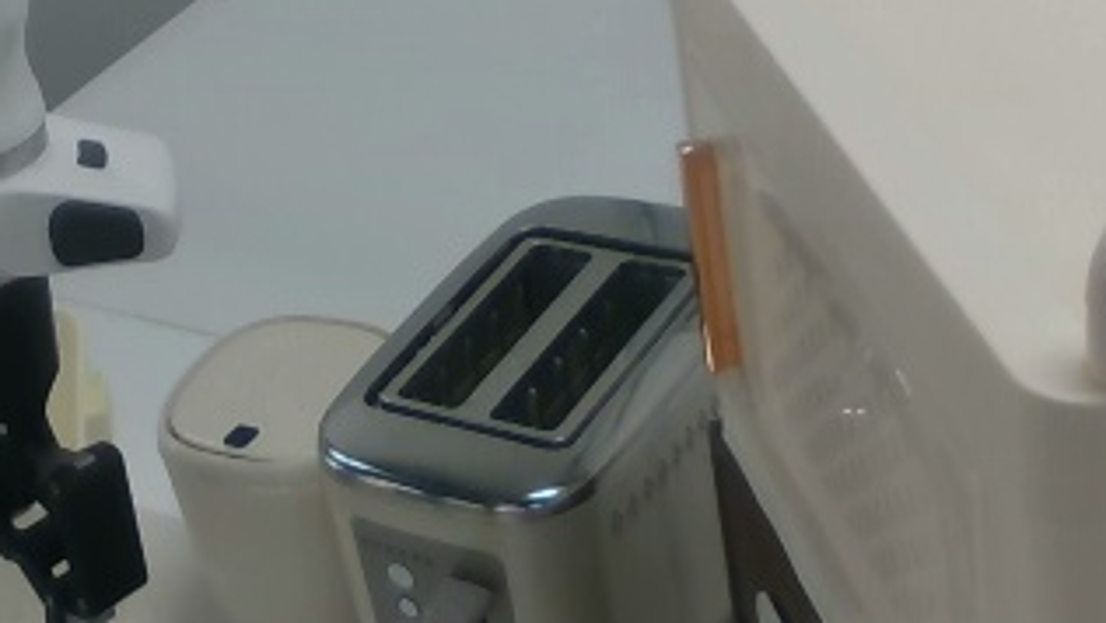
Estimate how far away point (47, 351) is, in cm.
75.9
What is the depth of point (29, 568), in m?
0.77
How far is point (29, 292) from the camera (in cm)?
74.0
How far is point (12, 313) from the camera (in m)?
0.73
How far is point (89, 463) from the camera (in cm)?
74.4
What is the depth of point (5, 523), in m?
0.77
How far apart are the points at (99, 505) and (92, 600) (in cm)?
3.4
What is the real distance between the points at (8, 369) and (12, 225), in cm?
6.0
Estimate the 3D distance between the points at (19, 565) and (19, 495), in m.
0.03
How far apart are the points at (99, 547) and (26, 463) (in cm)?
4.0
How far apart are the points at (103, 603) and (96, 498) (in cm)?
4.0
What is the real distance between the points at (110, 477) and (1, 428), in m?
0.04
